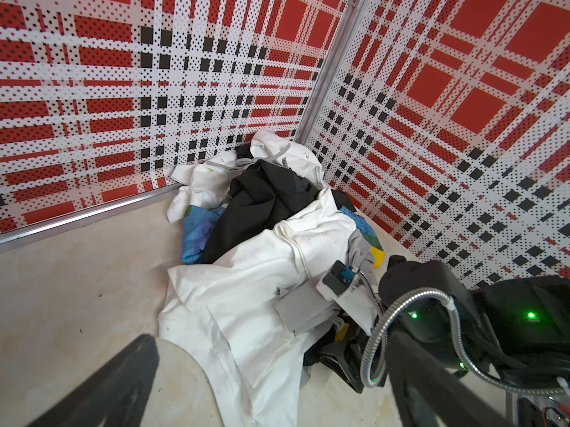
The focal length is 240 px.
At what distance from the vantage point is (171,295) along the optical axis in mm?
373

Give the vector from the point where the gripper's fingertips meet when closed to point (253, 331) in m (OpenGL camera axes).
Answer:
(-0.042, -0.120, -0.274)

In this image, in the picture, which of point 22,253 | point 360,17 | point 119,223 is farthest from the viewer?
point 360,17

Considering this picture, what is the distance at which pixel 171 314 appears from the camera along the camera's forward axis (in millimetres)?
355

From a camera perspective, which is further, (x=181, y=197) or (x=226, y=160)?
(x=226, y=160)

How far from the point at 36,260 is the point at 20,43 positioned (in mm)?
268

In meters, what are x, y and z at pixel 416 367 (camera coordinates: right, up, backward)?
(0.040, -0.044, -0.077)

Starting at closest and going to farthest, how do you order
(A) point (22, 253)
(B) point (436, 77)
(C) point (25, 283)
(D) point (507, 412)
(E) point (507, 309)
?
(E) point (507, 309) < (C) point (25, 283) < (A) point (22, 253) < (D) point (507, 412) < (B) point (436, 77)

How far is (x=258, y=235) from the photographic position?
0.369m

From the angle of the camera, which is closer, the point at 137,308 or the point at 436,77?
the point at 137,308

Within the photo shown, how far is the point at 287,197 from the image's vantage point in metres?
0.429

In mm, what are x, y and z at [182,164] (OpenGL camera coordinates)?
(-252, 112, -571)

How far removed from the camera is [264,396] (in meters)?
0.326

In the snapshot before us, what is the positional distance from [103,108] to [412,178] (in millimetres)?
716

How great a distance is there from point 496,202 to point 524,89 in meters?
0.226

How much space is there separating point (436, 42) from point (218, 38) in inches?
19.17

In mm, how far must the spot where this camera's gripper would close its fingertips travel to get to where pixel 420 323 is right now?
201

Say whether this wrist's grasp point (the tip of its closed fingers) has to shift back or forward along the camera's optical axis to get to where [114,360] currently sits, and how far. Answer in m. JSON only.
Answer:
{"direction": "back", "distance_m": 0.017}

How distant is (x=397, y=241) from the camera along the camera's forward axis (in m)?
0.762

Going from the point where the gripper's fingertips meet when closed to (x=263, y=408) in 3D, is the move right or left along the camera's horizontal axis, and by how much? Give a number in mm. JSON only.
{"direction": "left", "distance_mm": 23}

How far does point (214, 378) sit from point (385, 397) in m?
0.272

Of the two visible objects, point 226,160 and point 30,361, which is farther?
point 226,160

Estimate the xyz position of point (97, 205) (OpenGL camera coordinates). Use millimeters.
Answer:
(-378, 16, -460)

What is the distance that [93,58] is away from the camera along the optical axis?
317 mm

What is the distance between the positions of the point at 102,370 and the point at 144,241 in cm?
39.6

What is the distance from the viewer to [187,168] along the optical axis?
1.819 feet

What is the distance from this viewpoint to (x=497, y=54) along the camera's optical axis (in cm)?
51.1
